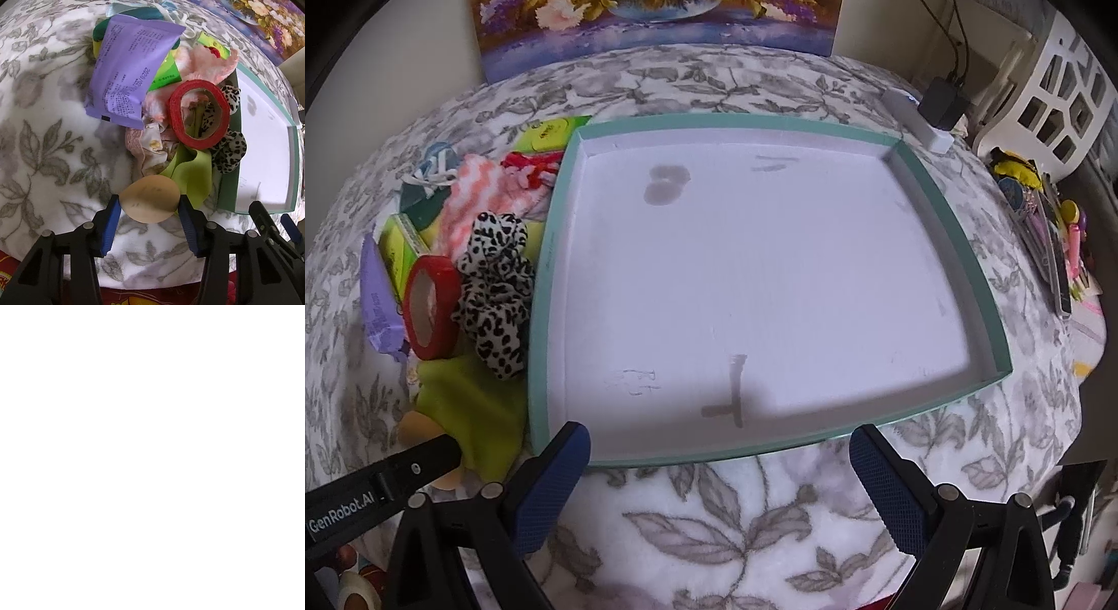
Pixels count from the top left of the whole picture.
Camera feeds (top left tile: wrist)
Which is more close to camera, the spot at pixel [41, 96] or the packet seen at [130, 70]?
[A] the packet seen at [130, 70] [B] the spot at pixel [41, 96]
A

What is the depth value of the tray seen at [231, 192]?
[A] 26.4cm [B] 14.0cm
B

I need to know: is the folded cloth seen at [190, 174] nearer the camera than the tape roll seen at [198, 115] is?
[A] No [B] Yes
B

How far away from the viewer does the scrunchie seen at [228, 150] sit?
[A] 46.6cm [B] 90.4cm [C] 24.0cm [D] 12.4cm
D

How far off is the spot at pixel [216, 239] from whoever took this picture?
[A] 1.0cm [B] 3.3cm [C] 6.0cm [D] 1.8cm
C

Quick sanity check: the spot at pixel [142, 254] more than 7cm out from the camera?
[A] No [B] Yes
B

